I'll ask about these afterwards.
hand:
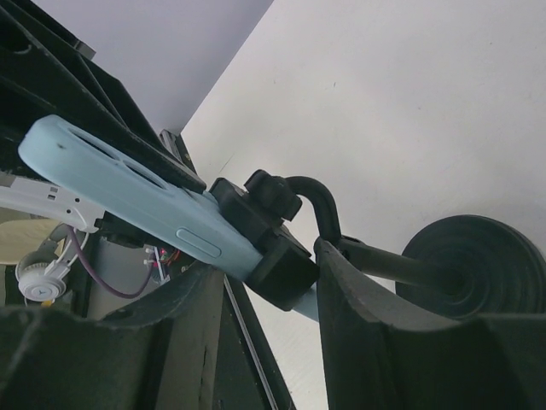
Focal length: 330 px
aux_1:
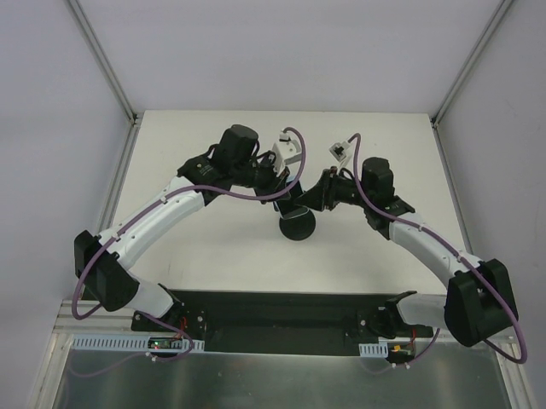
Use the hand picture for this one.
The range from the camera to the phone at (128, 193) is 3.8 in.
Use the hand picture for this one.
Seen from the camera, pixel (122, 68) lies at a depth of 26.4 in.
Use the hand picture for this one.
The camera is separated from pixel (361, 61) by 16.8 in.
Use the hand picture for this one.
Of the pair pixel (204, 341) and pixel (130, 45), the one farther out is pixel (130, 45).
